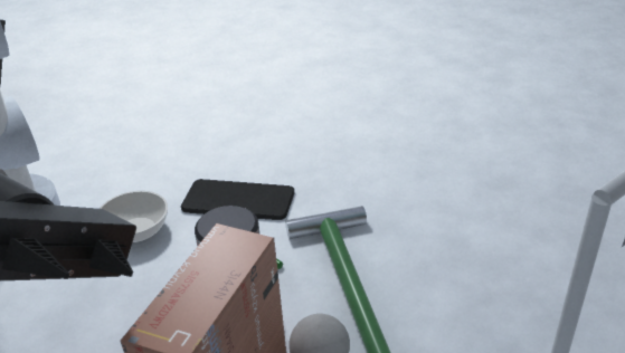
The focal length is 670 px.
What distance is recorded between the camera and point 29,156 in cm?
91.5

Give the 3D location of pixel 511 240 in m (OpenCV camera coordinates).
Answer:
(0.272, 0.088, 0.895)

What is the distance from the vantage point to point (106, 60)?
1394 mm

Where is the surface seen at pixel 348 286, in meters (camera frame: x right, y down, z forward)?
(0.044, 0.134, 0.809)

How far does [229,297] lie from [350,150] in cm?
56.5

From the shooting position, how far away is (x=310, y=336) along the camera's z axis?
698 mm

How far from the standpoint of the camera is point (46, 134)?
3.840 feet

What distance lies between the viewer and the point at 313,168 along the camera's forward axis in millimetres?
1055

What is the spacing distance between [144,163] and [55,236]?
562 millimetres

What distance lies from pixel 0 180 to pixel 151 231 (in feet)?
1.130

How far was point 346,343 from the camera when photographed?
709 millimetres

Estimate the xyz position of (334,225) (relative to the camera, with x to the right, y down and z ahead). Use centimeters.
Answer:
(3.1, 6.6, 90.4)

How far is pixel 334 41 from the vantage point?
143.1cm

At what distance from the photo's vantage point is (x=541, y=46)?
1.378 metres

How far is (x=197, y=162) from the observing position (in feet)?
3.551
